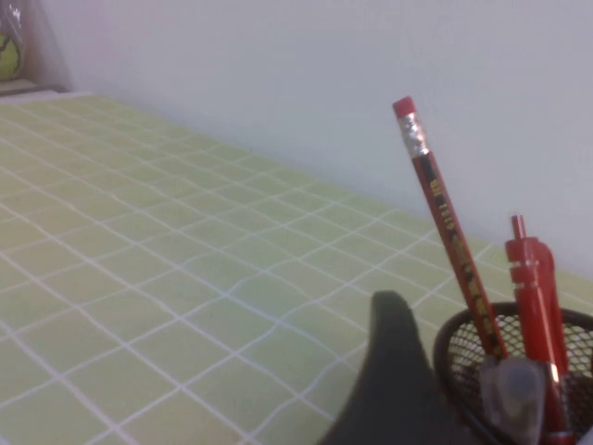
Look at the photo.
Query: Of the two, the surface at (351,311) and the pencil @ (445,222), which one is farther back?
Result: the surface at (351,311)
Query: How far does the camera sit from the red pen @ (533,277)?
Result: 20.8cm
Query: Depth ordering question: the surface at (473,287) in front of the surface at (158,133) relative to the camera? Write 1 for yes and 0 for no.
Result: 1
